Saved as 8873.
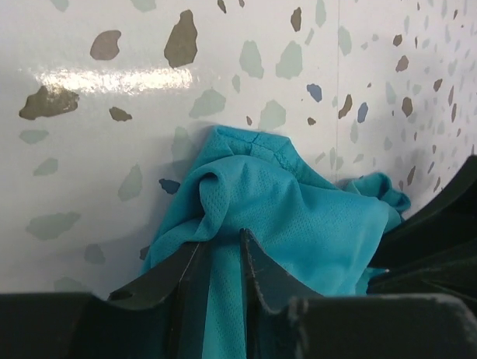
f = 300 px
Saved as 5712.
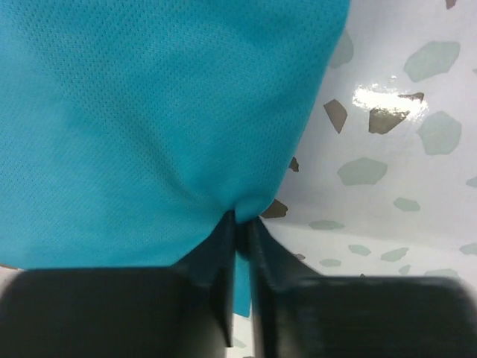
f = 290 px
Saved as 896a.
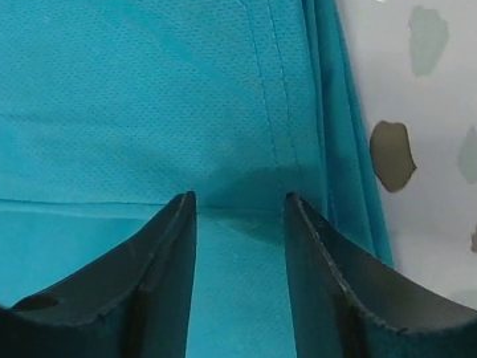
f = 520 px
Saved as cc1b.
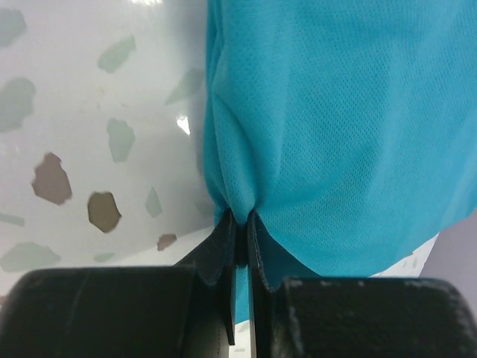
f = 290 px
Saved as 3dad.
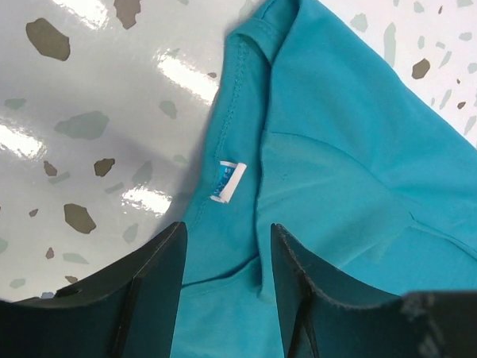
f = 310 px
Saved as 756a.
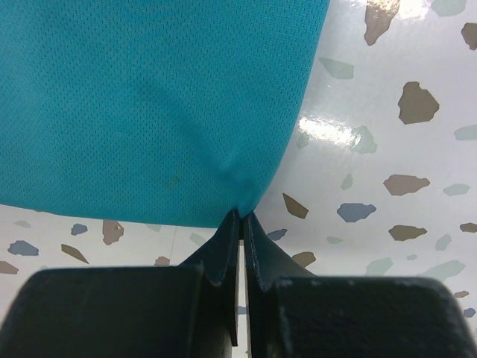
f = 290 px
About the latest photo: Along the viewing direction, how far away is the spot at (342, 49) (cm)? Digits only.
11

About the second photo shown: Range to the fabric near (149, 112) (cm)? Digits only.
12

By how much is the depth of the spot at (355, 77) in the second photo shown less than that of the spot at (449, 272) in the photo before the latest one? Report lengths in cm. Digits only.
25

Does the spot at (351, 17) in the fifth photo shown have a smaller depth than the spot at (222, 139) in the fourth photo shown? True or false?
False.

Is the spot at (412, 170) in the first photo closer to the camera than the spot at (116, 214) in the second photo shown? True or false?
False.

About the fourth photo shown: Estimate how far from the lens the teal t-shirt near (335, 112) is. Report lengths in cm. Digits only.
14

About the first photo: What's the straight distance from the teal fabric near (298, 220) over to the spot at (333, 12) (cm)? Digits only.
13

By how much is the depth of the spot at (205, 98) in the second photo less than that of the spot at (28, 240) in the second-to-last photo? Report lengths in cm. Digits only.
6

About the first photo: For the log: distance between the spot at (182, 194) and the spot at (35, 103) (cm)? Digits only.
6

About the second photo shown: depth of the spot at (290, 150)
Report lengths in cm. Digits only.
12

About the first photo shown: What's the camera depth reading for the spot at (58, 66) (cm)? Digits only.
11

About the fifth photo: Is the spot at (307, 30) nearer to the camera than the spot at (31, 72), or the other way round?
spot at (31, 72)

